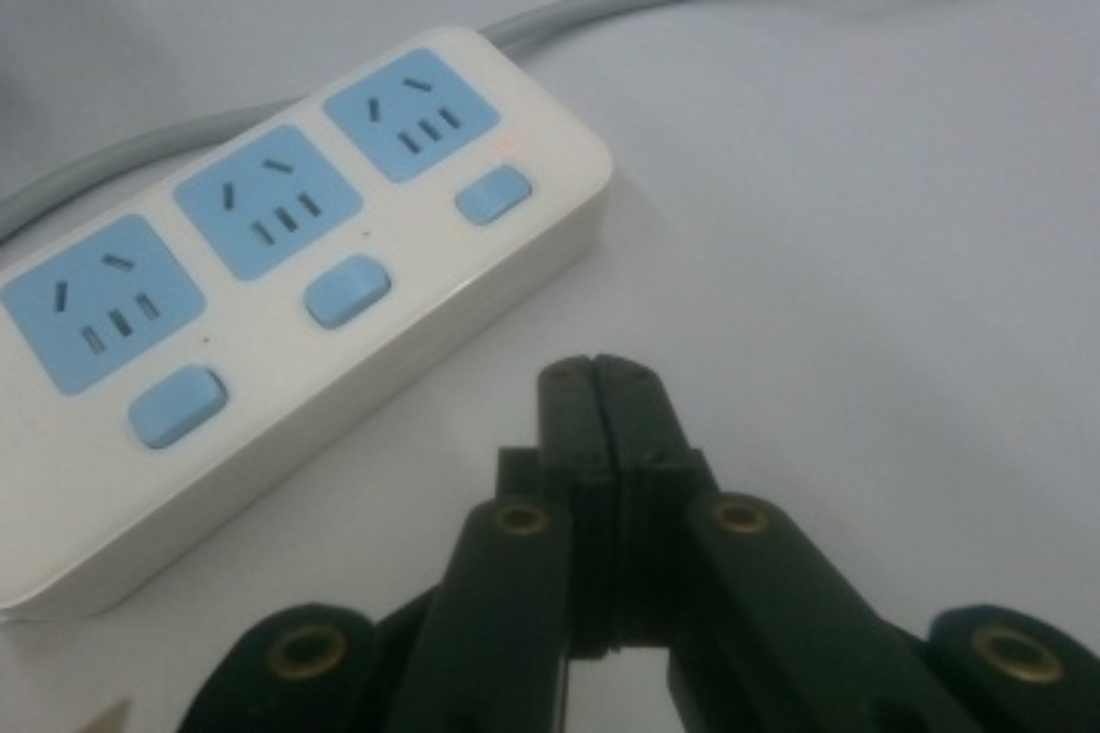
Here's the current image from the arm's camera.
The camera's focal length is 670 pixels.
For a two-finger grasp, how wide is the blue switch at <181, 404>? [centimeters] 1.2 centimeters.
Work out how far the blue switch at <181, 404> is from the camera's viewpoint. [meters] 0.134 meters.
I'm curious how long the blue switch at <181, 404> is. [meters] 0.018 meters.
